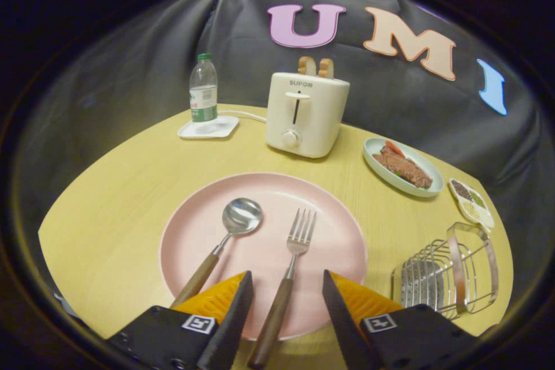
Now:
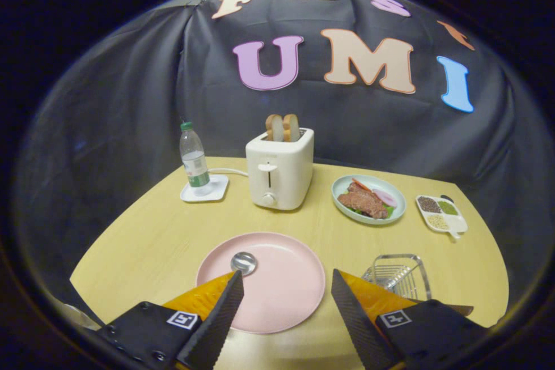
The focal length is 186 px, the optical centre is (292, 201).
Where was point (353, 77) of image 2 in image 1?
[394, 50]
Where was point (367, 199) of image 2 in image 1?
[407, 164]
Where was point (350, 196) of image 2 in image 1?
[386, 158]
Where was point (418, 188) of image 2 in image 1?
[449, 172]
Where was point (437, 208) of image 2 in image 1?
[469, 196]
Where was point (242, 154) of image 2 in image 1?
[259, 103]
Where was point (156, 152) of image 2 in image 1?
[164, 99]
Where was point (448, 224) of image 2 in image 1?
[480, 215]
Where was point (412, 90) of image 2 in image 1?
[452, 77]
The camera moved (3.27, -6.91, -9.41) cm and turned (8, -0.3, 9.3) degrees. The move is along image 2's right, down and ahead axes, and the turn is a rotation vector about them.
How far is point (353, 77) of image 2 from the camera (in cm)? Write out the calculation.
In image 1: (394, 50)
Lens distortion: too large to triangulate
Depth by eye: about 48.0 cm
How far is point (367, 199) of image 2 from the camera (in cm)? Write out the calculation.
In image 1: (407, 164)
Lens distortion: too large to triangulate
Depth by eye: about 40.7 cm
